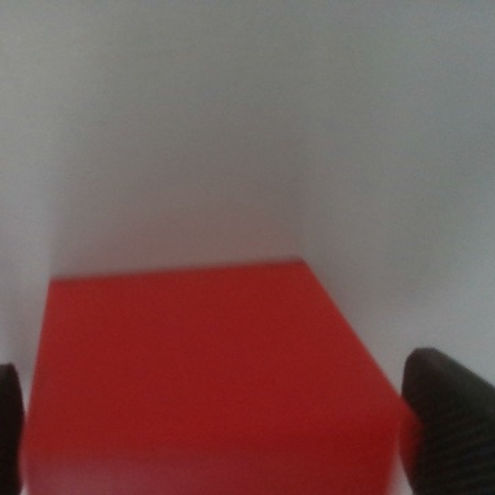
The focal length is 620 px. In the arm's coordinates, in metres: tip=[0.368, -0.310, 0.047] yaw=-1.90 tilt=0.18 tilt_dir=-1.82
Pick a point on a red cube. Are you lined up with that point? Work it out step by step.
Red cube: at (205, 378)
Where the gripper would land: (224, 400)
Gap right in the picture ~ -0.006 m
Gap up in the picture ~ 0.014 m
Picture right, in the arm's axes = (cos(yaw), sin(yaw)) = (cos(-1.90), sin(-1.90)) = (-0.323, -0.946)
Picture up, in the arm's axes = (-sin(yaw), cos(yaw)) = (0.946, -0.323)
Move = gap right * picture right + gap up * picture up = -0.006 * (-0.323, -0.946) + 0.014 * (0.946, -0.323) = (0.015, 0.001) m
New position = tip + move = (0.368, -0.310) + (0.015, 0.001) = (0.383, -0.309) m
Length of the move = sqrt(0.015**2 + 0.001**2) = 0.015 m
Lined up (within 0.02 m)? 0.015 < 0.02, so yes
